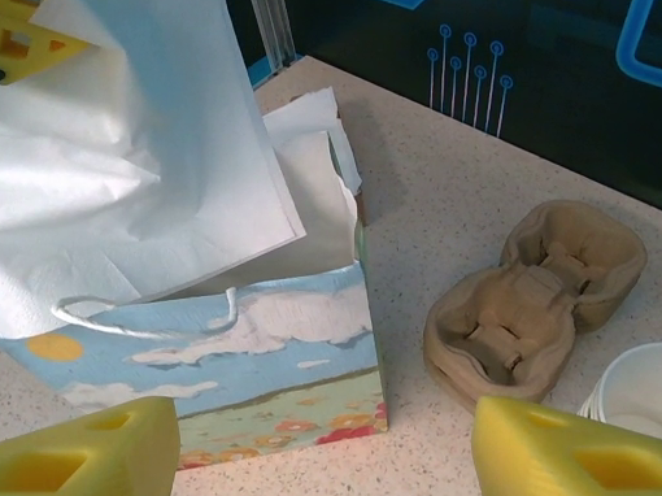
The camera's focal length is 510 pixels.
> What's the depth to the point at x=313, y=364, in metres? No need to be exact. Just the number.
0.34
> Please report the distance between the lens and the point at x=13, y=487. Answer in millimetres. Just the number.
69
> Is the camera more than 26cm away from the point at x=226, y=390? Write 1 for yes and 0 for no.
1
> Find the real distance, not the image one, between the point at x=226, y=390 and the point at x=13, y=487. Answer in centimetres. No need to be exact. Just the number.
29
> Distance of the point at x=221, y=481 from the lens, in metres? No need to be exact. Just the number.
0.46
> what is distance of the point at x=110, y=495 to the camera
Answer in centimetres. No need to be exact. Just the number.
7
